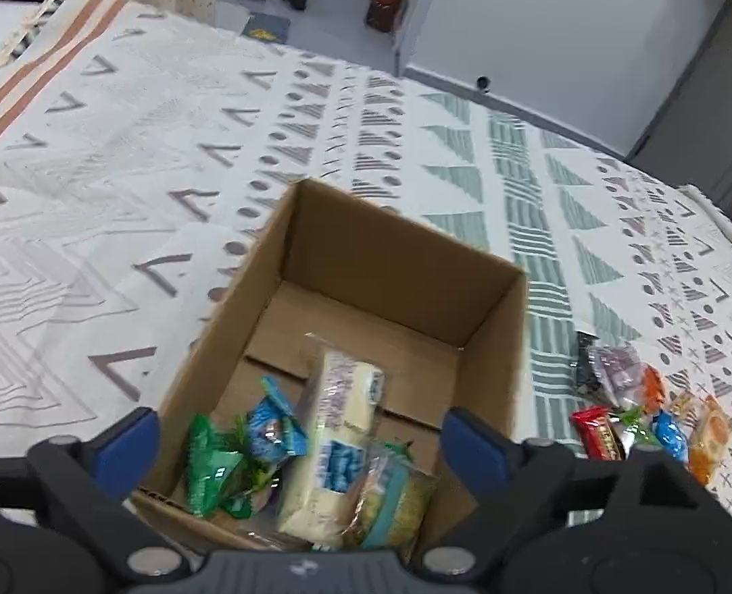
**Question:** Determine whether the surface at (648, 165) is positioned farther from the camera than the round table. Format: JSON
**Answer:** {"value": null}

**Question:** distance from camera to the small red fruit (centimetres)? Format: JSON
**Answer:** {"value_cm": null}

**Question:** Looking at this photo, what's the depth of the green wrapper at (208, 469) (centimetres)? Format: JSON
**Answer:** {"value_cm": 23.0}

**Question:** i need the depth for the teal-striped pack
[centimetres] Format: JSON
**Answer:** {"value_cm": 25.0}

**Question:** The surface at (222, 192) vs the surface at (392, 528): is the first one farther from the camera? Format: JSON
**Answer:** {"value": true}

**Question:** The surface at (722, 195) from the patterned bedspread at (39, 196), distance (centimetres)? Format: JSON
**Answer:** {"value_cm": 158.5}

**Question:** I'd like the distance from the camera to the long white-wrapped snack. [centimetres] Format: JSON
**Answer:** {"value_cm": 26.4}

